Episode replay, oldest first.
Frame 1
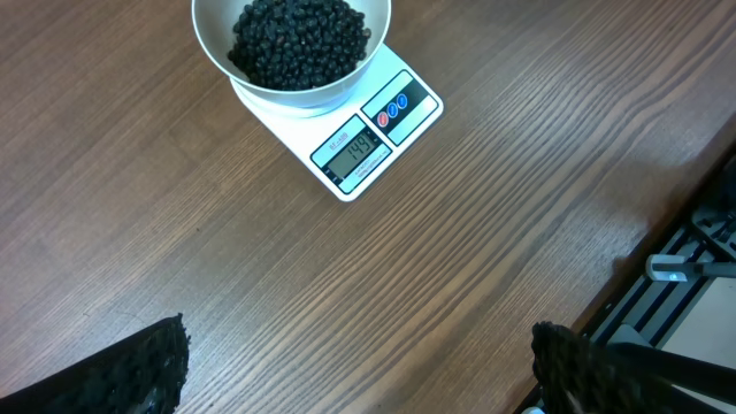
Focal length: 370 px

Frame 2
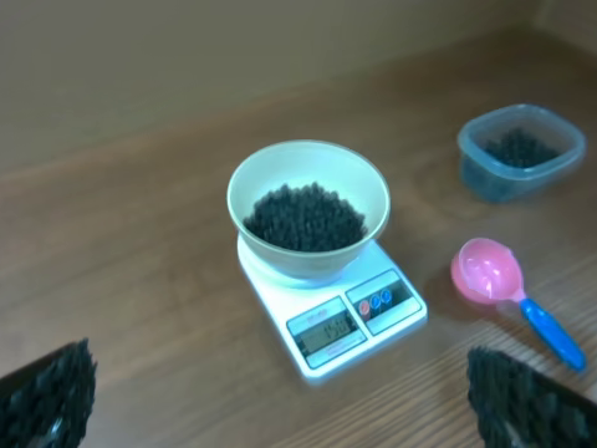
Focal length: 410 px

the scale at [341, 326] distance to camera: 16 inches
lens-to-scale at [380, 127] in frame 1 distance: 15 inches
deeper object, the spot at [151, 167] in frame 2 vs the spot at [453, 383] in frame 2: the spot at [151, 167] in frame 2
